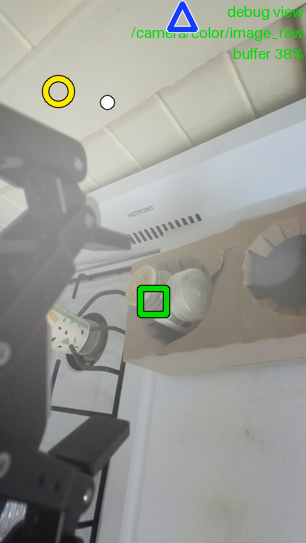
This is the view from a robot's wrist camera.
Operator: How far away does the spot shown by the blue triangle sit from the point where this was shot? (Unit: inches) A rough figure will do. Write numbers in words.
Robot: Eleven inches.
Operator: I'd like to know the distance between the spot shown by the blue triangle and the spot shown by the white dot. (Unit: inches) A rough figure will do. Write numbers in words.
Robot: Five inches.
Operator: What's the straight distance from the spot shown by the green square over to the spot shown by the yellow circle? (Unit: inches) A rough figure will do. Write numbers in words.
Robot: Ten inches.
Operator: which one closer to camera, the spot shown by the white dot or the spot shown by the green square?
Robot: The spot shown by the green square.
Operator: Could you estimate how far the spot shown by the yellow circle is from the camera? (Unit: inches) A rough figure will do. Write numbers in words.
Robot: Fourteen inches.
